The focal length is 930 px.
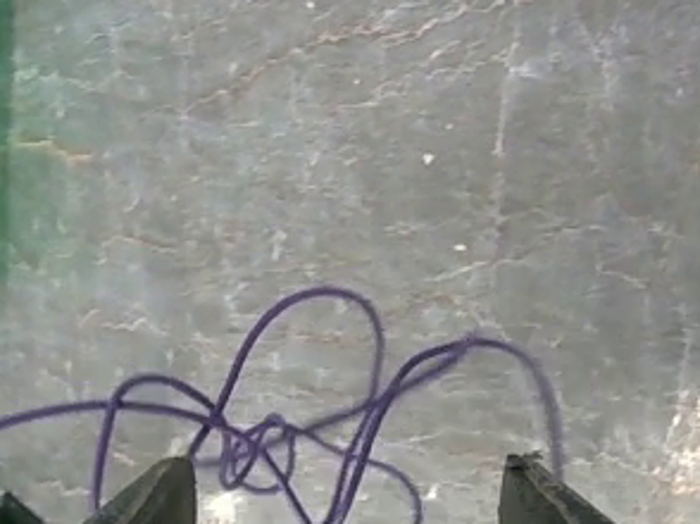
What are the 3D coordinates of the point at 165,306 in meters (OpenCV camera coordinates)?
(-0.069, 0.017, 0.351)

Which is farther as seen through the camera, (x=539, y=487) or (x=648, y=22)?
(x=648, y=22)

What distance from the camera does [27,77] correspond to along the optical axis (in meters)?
0.401

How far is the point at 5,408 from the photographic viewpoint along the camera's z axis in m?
0.452

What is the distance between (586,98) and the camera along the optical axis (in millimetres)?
225

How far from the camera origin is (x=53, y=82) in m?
0.387

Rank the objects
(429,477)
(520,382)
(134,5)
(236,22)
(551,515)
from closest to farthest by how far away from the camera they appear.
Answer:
(551,515) → (520,382) → (429,477) → (236,22) → (134,5)

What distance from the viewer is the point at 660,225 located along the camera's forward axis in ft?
0.704

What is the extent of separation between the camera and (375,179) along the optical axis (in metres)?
0.273

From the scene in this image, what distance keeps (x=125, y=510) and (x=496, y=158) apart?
0.506 feet

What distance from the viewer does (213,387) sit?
336 mm

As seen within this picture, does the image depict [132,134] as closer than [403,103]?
No

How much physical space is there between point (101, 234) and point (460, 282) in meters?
0.177

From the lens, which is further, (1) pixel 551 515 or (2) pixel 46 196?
(2) pixel 46 196

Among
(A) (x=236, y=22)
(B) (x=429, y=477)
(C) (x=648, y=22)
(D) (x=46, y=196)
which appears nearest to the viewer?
(C) (x=648, y=22)

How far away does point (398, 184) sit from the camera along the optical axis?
267 millimetres

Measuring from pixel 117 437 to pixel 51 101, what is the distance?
0.140 metres

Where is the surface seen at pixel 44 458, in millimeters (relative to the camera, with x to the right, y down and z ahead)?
(-144, 93, 432)

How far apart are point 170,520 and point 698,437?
0.135 metres

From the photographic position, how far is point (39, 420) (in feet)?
1.412

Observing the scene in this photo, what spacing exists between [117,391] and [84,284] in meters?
0.047

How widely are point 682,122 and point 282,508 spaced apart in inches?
7.31

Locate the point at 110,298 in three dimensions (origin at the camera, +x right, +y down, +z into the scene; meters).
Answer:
(-0.096, 0.015, 0.376)
